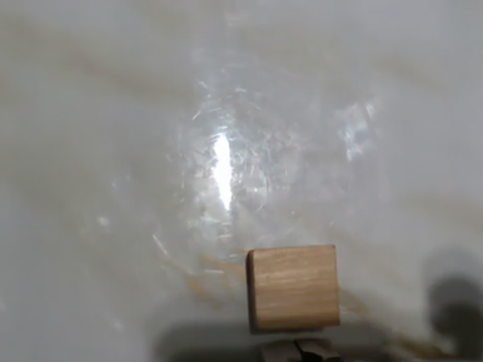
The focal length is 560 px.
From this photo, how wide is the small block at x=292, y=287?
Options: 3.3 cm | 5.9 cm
3.3 cm
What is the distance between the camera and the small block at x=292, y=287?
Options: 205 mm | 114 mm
205 mm
